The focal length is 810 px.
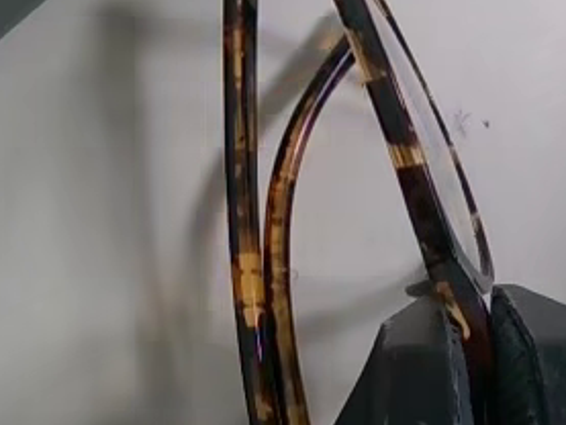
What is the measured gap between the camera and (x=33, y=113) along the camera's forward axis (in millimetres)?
113

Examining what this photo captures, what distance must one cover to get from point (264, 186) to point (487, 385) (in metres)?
0.048

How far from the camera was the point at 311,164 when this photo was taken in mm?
121

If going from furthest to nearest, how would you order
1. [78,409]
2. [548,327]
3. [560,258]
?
1. [560,258]
2. [78,409]
3. [548,327]

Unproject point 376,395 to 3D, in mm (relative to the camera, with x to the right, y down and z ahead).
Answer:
(9, 17, 74)

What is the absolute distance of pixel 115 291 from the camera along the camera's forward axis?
10.6cm

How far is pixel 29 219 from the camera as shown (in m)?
0.107

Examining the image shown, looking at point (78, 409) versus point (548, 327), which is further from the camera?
point (78, 409)

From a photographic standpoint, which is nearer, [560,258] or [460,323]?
[460,323]

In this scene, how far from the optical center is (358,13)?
0.359 ft

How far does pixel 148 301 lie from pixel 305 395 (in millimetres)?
24

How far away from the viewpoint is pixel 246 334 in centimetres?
10.2

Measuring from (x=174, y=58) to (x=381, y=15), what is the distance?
3.1 cm

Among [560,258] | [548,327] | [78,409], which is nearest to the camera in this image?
[548,327]

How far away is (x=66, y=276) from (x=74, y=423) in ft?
0.061

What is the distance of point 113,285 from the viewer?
10.6 cm

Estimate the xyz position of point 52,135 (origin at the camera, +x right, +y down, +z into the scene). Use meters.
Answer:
(-0.030, -0.010, 0.112)

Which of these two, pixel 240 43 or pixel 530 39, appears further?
pixel 530 39

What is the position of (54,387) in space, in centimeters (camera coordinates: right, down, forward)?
(-2.7, 2.1, 9.9)

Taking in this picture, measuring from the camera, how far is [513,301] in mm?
88

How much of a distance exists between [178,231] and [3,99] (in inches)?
1.14

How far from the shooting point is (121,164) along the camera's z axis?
0.113 meters

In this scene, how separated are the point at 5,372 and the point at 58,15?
5.2 centimetres
